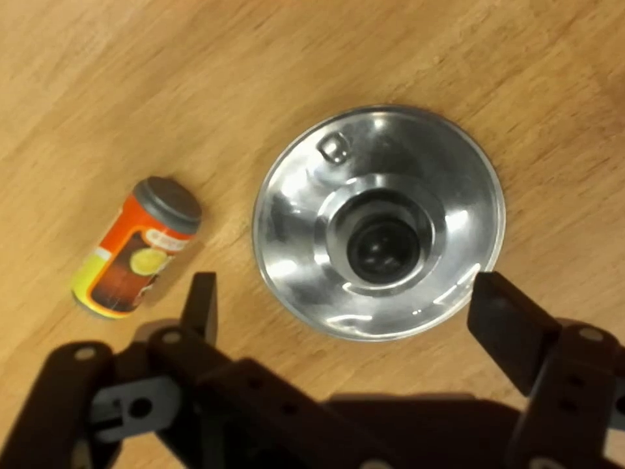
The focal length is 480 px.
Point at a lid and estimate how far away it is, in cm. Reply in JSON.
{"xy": [166, 199], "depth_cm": 17.1}
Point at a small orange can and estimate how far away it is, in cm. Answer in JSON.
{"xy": [154, 227], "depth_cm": 16.8}
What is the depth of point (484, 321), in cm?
15.2
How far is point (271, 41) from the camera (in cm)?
17.1
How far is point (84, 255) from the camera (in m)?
0.20
